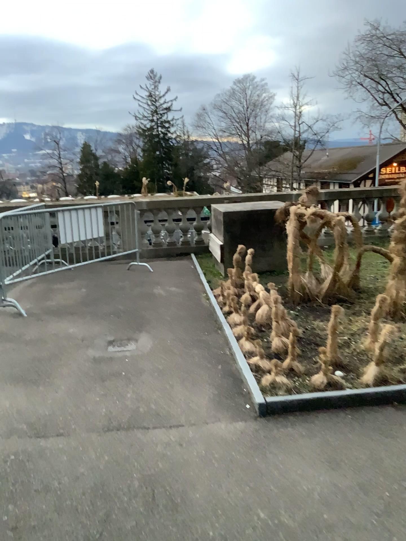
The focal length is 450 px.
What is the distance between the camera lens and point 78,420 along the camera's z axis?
111 inches

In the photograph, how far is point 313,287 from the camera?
4844 millimetres

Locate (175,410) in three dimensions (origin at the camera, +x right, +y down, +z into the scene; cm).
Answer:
(-17, 95, 294)

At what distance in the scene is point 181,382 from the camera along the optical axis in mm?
3330

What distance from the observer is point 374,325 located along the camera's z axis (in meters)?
3.46

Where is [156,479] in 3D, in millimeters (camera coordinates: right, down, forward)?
(-229, 1081, 2260)

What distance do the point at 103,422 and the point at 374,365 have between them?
1.86m

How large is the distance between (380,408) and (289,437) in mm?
685

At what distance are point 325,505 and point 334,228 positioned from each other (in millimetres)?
3127

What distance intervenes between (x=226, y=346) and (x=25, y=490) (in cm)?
210

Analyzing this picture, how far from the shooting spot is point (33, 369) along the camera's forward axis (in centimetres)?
363

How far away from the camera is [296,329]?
3.91 meters

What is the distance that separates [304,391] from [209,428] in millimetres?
693

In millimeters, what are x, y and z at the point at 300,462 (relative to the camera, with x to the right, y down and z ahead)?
(512, 1035, 2348)

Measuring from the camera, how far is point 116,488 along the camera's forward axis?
2.20 meters

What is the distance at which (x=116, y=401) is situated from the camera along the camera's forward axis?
3061 mm

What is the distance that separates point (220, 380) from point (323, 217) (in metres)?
2.37

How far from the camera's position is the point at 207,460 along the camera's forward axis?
2.40 metres
